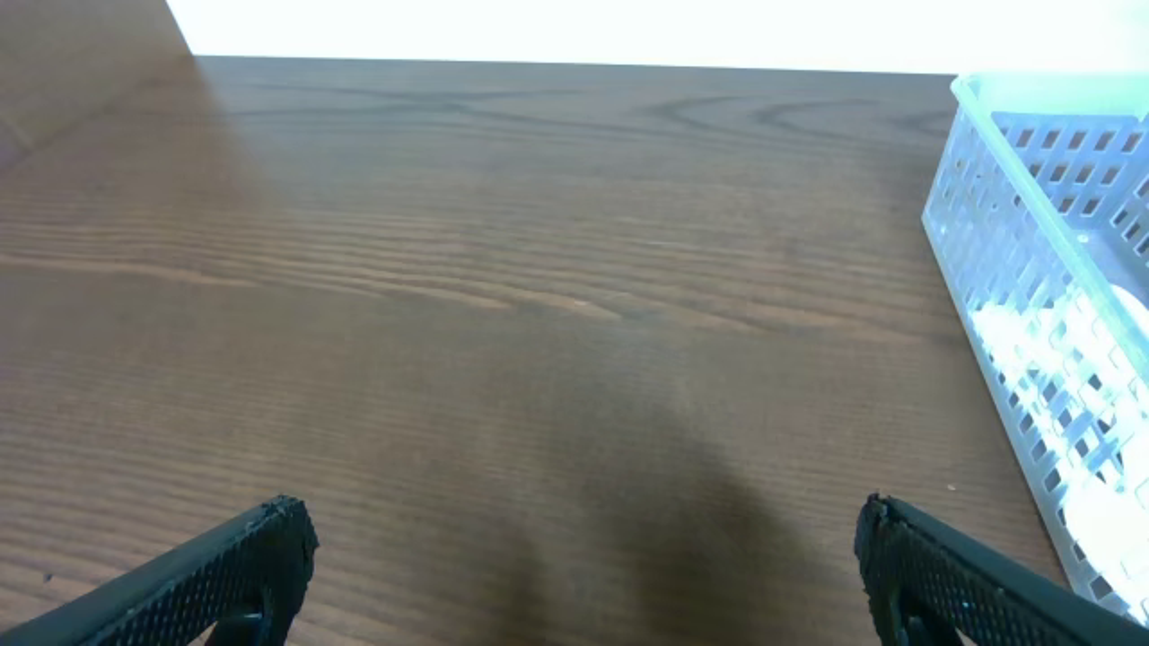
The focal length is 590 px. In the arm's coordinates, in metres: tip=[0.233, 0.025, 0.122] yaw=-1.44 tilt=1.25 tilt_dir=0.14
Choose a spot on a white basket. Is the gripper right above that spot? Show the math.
White basket: at (1031, 270)
Spot straight below the gripper: below the image
Gap right in the image: about 0.186 m
Gap up in the image: about 0.143 m
Image right, in the arm's axes = (cos(yaw), sin(yaw)) = (cos(-1.44), sin(-1.44)) = (0.130, -0.991)
Image up, in the arm's axes = (-sin(yaw), cos(yaw)) = (0.991, 0.130)
Move = gap right * image right + gap up * image up = 0.186 * (0.130, -0.991) + 0.143 * (0.991, 0.130) = (0.166, -0.166) m
Goal = tip + move = (0.233, 0.025) + (0.166, -0.166) = (0.399, -0.141) m
Length of the move = sqrt(0.166^2 + (-0.166)^2) = 0.235 m
Lined up (within 0.02 m)? 0.235 >= 0.02, so no
